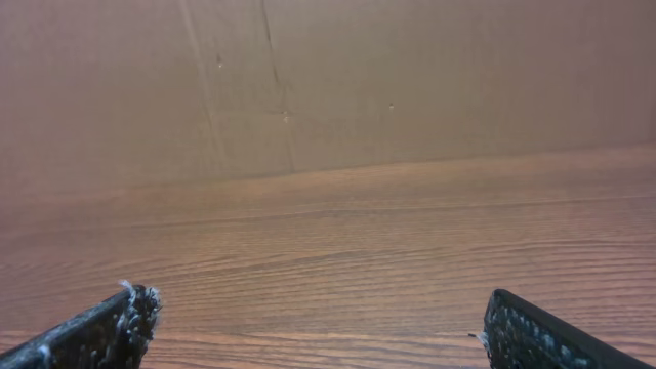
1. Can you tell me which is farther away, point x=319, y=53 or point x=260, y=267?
Point x=319, y=53, I'd say.
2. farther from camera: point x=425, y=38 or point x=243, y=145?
Point x=243, y=145, I'd say.
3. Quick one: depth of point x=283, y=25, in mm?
Somewhere near 552 mm.
